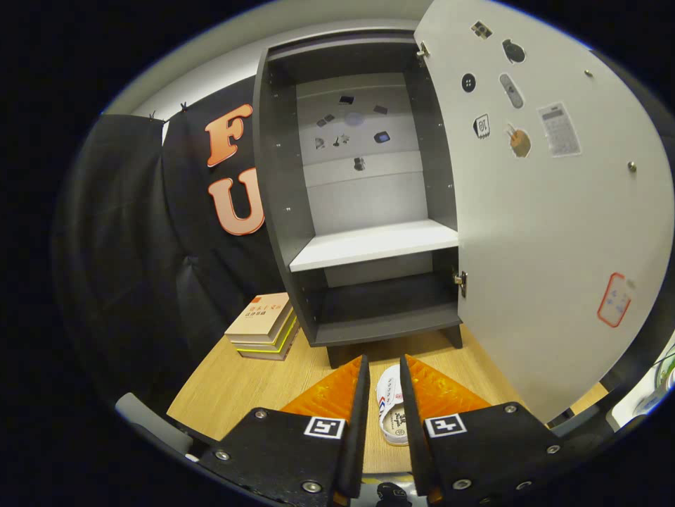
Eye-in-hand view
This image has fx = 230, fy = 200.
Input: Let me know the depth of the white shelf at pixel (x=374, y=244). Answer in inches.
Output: 17.3 inches
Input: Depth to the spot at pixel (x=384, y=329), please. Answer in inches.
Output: 17.6 inches
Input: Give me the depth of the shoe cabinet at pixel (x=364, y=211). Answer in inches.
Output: 25.1 inches
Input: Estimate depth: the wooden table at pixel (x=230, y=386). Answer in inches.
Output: 18.7 inches
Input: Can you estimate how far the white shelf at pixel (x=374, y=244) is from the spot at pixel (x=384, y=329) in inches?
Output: 8.0 inches
